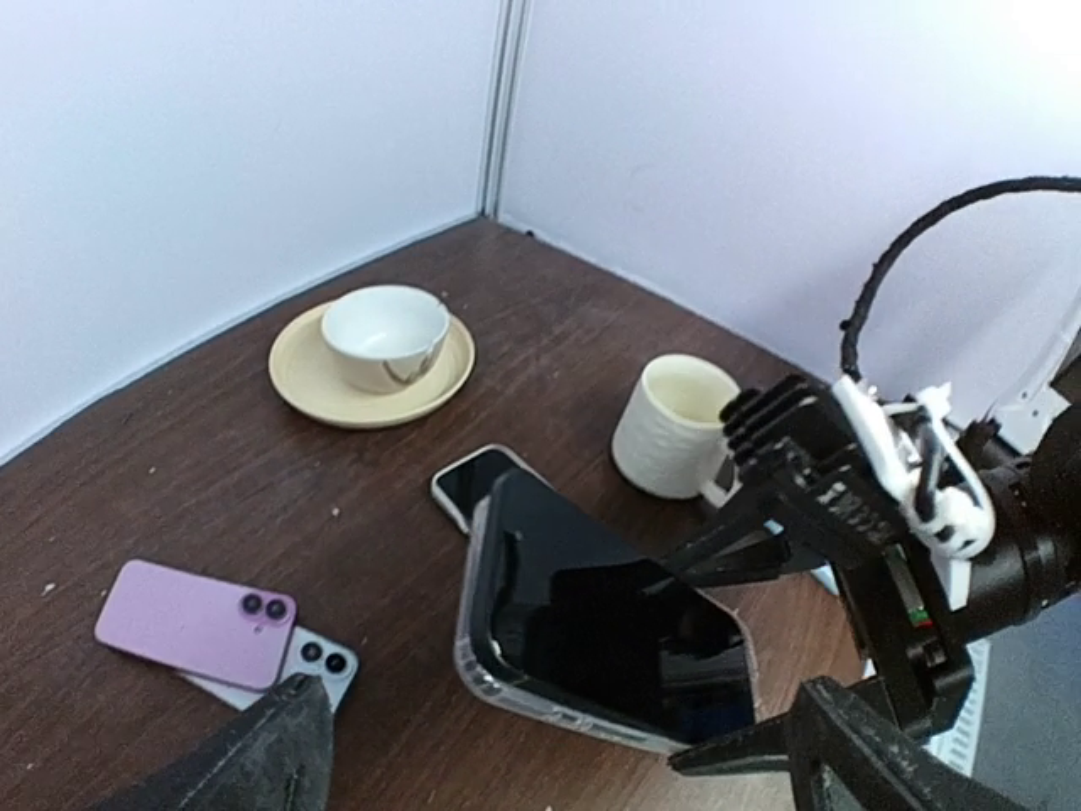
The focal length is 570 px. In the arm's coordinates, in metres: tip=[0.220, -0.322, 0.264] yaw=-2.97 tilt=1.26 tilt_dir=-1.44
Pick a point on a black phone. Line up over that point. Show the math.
Black phone: pixel (607, 625)
Where the gripper would land: below the image
Offset right in the image: about 0.023 m
Offset up in the image: about 0.054 m
Image right, in the arm's axes = (cos(yaw), sin(yaw)) = (cos(-2.97), sin(-2.97)) = (-0.985, -0.171)
Image up, in the arm's axes = (-sin(yaw), cos(yaw)) = (0.171, -0.985)
Move = offset right * image right + offset up * image up = 0.023 * (-0.985, -0.171) + 0.054 * (0.171, -0.985) = (-0.013, -0.057) m
New position = tip + move = (0.220, -0.322) + (-0.013, -0.057) = (0.207, -0.379) m
Length of the move = sqrt((-0.013)^2 + (-0.057)^2) = 0.058 m
Lined up before moving (within 0.02 m)? 0.058 >= 0.02, so no
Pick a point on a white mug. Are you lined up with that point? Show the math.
White mug: pixel (678, 423)
Where the gripper would land: below the image
Offset right in the image: about 0.112 m
Offset up in the image: about 0.288 m
Image right, in the arm's axes = (cos(yaw), sin(yaw)) = (cos(-2.97), sin(-2.97)) = (-0.985, -0.171)
Image up, in the arm's axes = (-sin(yaw), cos(yaw)) = (0.171, -0.985)
Move = offset right * image right + offset up * image up = 0.112 * (-0.985, -0.171) + 0.288 * (0.171, -0.985) = (-0.061, -0.303) m
New position = tip + move = (0.220, -0.322) + (-0.061, -0.303) = (0.159, -0.625) m
Length of the move = sqrt((-0.061)^2 + (-0.303)^2) = 0.309 m
Lined up (within 0.02 m)? 0.309 >= 0.02, so no
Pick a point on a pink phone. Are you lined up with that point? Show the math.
Pink phone: pixel (195, 612)
Where the gripper would land: below the image
Offset right in the image: about -0.216 m
Offset up in the image: about 0.113 m
Image right, in the arm's axes = (cos(yaw), sin(yaw)) = (cos(-2.97), sin(-2.97)) = (-0.985, -0.171)
Image up, in the arm's axes = (-sin(yaw), cos(yaw)) = (0.171, -0.985)
Move = offset right * image right + offset up * image up = -0.216 * (-0.985, -0.171) + 0.113 * (0.171, -0.985) = (0.232, -0.074) m
New position = tip + move = (0.220, -0.322) + (0.232, -0.074) = (0.452, -0.396) m
Length of the move = sqrt(0.232^2 + (-0.074)^2) = 0.244 m
Lined up (within 0.02 m)? 0.244 >= 0.02, so no
